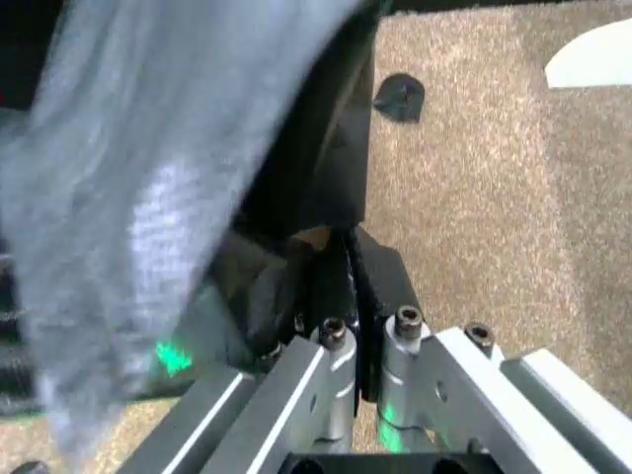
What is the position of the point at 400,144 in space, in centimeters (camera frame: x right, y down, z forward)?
(10.9, -8.7, 40.0)

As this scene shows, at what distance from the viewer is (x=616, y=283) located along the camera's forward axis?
1.048ft

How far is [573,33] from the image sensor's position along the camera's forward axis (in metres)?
0.41

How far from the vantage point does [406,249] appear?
14.11 inches

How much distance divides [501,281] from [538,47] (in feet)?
0.83

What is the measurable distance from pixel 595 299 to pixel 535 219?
7.9cm

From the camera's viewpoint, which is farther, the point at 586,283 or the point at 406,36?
the point at 406,36

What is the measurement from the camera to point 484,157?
38.0 centimetres

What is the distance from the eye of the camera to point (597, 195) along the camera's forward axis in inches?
13.69

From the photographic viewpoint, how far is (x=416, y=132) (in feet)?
1.32

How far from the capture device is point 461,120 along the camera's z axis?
400 millimetres

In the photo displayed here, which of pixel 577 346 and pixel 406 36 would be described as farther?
pixel 406 36

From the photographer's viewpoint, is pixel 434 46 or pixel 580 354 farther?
pixel 434 46

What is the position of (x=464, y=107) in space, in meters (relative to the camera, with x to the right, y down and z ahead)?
(0.192, -0.124, 0.405)

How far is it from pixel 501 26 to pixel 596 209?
0.718ft

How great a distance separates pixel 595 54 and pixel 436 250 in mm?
257

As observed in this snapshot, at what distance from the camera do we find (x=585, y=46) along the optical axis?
370 mm

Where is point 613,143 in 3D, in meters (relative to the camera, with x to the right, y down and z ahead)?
(0.343, -0.080, 0.363)

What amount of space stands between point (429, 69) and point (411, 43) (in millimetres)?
42

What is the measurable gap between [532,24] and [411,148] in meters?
0.22

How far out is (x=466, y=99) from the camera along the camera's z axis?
1.338ft
